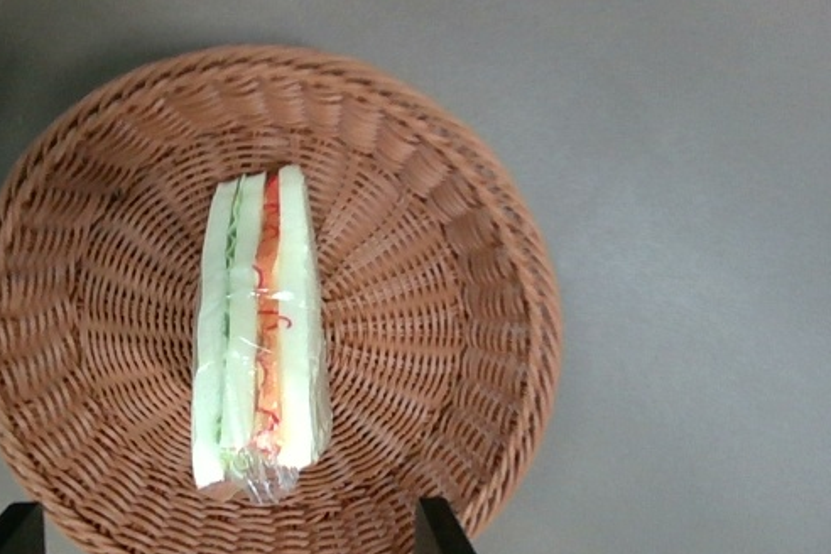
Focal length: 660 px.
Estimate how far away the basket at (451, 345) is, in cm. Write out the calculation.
Actual span ≈ 29.1 cm
Edges: (23, 486), (502, 170)
Span in pixels = sqrt((502 - 23)^2 + (486 - 170)^2) = 574 px
Depth = focal length * actual span / span in pixels = 660 * 29.1 / 574 = 33.5 cm
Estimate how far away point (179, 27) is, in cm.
34.7
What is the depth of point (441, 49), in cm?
34.4
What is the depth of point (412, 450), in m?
0.37
